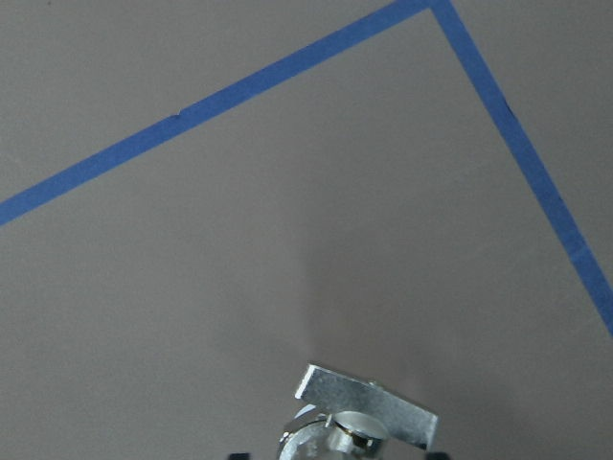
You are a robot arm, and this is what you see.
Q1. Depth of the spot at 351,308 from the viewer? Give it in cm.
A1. ~20.4 cm

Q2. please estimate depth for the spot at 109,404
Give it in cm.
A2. ~20.5 cm

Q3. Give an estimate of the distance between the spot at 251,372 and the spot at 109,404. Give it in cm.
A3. ~6.8 cm

